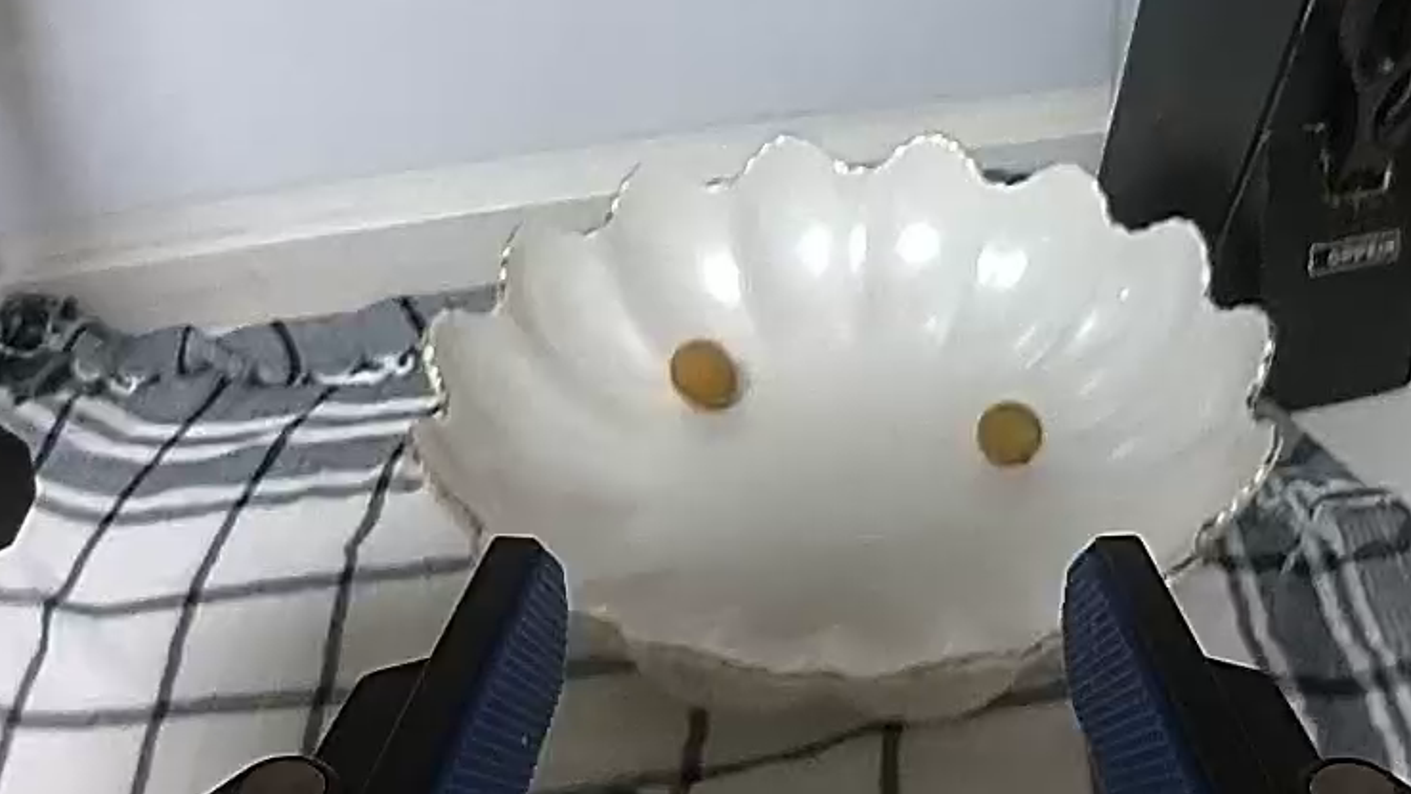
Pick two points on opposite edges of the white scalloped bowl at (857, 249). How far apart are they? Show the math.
True size: about 26.8 cm
Edge pixels: (413, 438), (1272, 427)
Size in the image = sqrt((1272 - 413)^2 + (438 - 427)^2) = 859 px
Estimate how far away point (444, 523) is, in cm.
41.4
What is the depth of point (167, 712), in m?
0.332
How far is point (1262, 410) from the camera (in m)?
0.423
